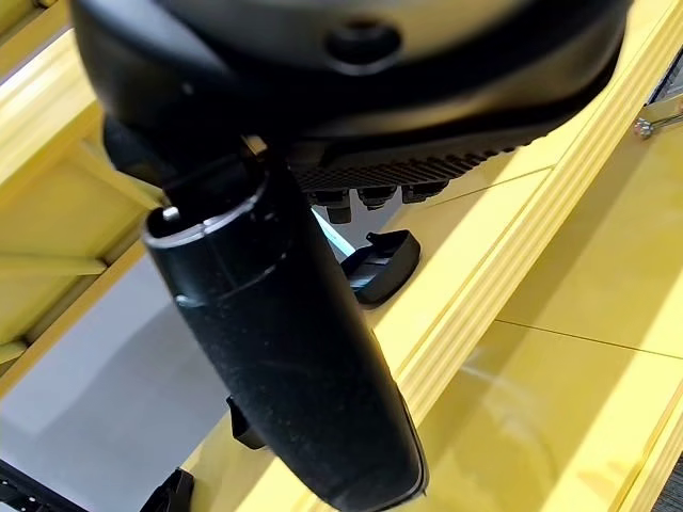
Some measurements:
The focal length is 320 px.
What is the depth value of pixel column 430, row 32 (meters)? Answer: 0.045 meters.
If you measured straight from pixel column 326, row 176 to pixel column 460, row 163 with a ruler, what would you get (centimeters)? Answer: 3.0 centimeters.
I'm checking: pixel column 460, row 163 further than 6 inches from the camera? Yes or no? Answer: No.
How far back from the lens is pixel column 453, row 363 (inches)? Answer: 13.6 inches.
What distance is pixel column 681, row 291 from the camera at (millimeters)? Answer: 551 millimeters.
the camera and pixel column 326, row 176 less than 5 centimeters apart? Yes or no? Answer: No.
